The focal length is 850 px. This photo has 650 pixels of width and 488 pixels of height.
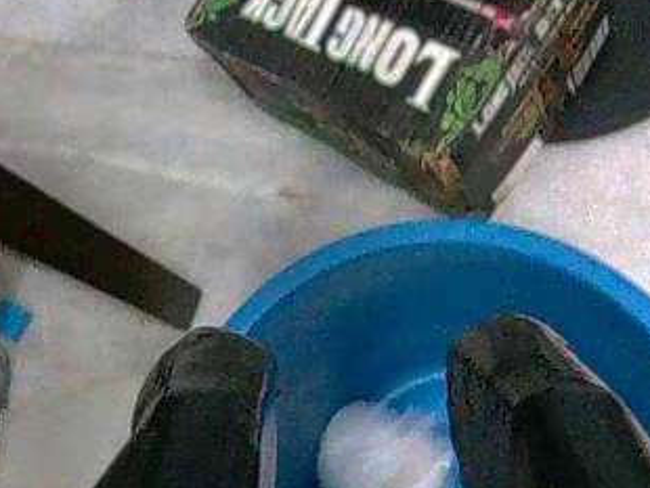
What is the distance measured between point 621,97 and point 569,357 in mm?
582

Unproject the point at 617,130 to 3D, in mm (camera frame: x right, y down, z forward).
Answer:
(213, -82, 628)

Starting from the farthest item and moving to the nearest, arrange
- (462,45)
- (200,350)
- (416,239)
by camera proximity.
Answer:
1. (462,45)
2. (416,239)
3. (200,350)

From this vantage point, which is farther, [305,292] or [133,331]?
[133,331]

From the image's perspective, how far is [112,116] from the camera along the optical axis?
0.754 m

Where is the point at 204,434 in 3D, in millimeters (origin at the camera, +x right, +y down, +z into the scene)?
(-10, 16, 69)

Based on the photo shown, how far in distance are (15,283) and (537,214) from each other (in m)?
0.448

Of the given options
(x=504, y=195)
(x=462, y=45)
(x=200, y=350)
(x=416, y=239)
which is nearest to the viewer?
(x=200, y=350)

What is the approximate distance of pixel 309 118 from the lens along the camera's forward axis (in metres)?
0.635

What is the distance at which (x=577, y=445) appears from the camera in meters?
0.068

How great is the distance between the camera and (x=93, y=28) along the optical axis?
780 millimetres

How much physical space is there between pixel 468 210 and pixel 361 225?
0.106m

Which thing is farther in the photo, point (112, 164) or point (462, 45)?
point (112, 164)

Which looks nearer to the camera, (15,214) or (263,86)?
(15,214)

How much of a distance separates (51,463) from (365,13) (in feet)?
1.460

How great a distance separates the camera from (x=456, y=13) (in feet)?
1.734

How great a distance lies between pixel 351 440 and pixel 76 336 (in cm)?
28.3

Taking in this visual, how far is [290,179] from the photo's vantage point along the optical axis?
0.701 m

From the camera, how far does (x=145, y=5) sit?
0.774 metres

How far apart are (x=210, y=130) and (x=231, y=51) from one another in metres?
0.148

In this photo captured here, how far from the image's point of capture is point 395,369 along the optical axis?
577 mm

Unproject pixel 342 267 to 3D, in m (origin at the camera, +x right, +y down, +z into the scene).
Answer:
(0.008, 0.012, 0.428)

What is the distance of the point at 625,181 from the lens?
628mm
